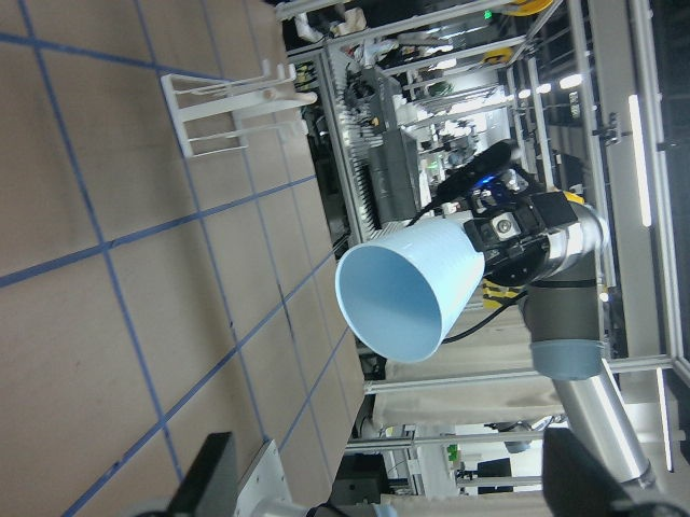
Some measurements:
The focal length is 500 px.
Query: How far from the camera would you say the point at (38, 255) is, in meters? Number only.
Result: 0.454
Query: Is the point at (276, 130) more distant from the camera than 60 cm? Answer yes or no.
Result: yes
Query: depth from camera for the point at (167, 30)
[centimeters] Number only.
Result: 64.9
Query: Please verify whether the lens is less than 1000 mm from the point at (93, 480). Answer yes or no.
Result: yes
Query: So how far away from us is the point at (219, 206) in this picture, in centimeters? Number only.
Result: 73.4
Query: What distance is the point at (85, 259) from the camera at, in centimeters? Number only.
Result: 50.3
